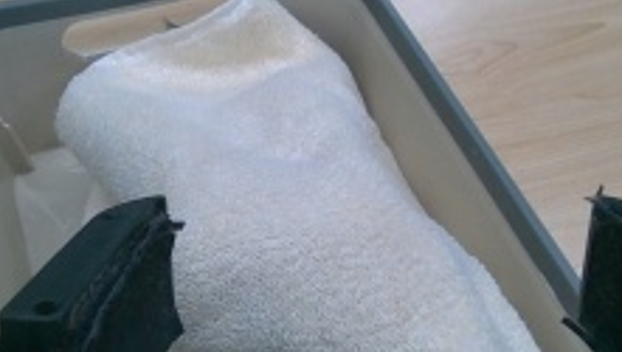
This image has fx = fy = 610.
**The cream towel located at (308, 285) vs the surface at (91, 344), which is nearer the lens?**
The surface at (91, 344).

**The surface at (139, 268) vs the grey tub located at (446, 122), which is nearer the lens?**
The surface at (139, 268).

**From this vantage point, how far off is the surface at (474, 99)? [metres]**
Around 0.369 metres.

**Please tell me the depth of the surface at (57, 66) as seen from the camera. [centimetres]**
Around 28.1 centimetres.

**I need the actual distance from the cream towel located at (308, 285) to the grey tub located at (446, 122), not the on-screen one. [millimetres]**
Around 117 millimetres.

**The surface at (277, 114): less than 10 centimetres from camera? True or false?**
False.

